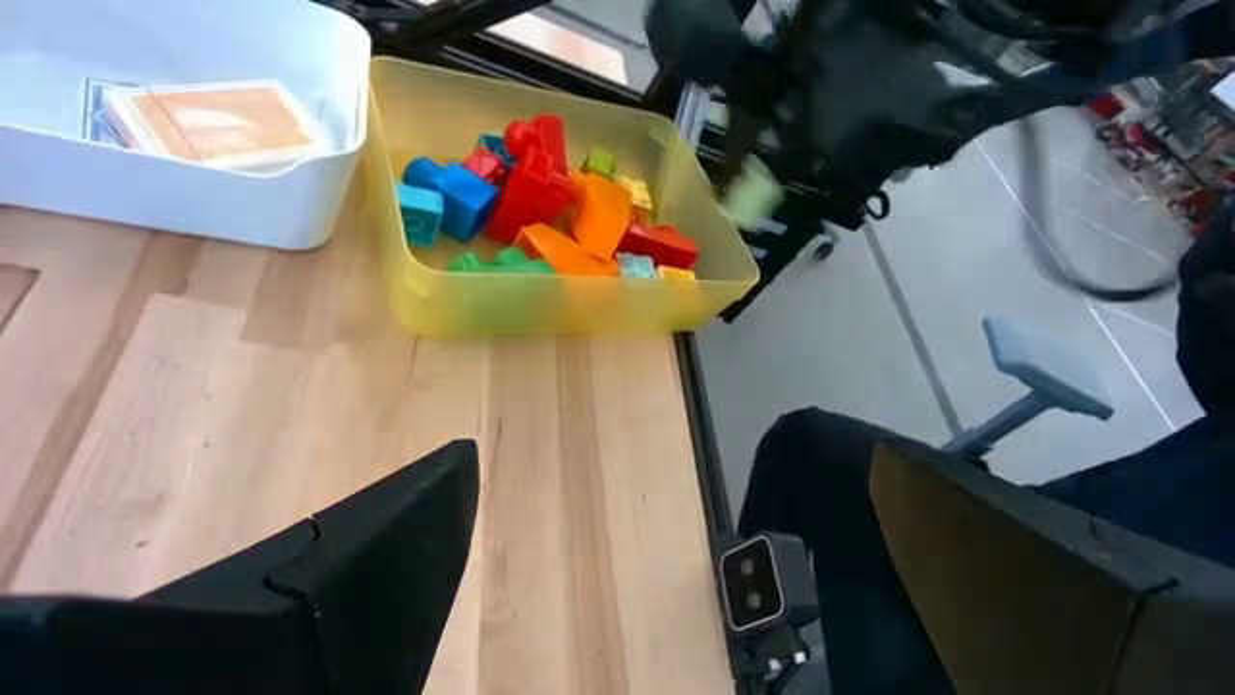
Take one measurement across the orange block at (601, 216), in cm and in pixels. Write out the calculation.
Actual size ~ 3.8 cm
Endpoints: (576, 216), (630, 216)
Size in pixels = 630 - 576 = 54 px
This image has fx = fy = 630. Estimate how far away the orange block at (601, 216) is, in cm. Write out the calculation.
Distance from the camera = focal length * actual size / size in pixels = 630 * 3.8 / 54 = 44.3 cm
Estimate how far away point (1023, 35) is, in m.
0.27
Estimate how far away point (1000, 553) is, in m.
0.07
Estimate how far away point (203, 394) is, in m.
0.30
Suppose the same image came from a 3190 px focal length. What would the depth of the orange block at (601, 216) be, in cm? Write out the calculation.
Distance from the camera = focal length * actual size / size in pixels = 3190 * 3.8 / 54 = 224.5 cm
